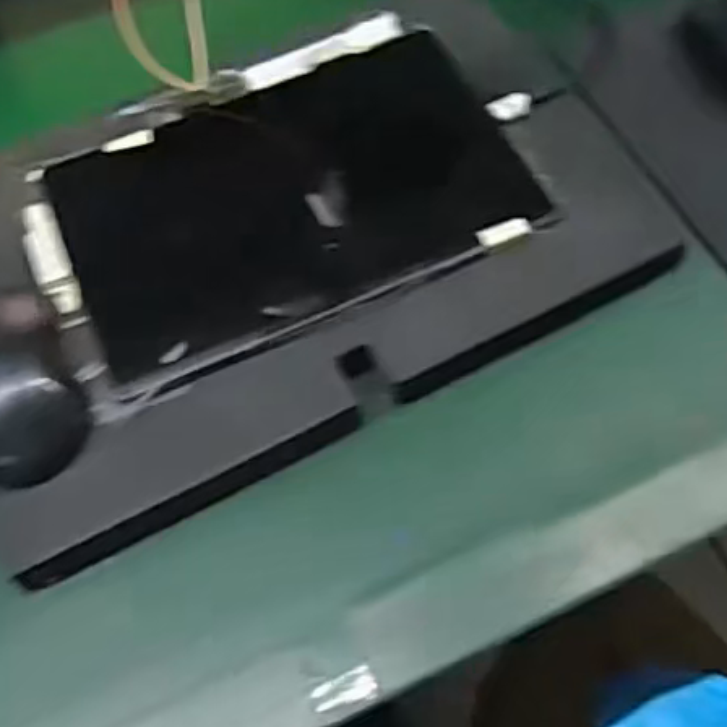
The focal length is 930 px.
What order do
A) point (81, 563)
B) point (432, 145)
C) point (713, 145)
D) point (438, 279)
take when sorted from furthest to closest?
1. point (432, 145)
2. point (713, 145)
3. point (438, 279)
4. point (81, 563)

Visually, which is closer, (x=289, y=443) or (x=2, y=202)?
(x=289, y=443)

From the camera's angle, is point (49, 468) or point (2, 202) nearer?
point (49, 468)

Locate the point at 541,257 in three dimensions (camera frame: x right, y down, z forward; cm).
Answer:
(9.4, -5.6, 48.6)

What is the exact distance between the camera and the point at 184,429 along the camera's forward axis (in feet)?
1.531

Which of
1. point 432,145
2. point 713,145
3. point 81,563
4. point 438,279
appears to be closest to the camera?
point 81,563

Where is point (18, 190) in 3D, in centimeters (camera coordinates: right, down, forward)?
(-19.9, -10.0, 54.0)

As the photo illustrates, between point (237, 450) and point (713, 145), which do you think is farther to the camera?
point (713, 145)

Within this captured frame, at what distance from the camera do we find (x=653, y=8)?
1.956 ft

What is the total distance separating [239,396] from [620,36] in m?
0.346

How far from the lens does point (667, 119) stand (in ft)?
1.890

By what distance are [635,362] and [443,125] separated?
13.53 inches

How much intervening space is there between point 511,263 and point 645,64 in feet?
0.650

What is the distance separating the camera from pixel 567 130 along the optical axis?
541 millimetres

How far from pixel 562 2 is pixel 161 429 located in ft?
1.281

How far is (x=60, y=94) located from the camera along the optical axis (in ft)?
2.422

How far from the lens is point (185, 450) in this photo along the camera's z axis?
18.34 inches

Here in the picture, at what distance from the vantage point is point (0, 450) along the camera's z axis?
457mm

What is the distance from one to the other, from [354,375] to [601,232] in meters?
0.156

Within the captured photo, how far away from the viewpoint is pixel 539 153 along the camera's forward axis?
520mm

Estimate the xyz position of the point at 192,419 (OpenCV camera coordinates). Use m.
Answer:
(-0.086, 0.028, 0.468)

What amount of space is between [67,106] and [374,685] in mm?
531

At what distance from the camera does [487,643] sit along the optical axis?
429 mm
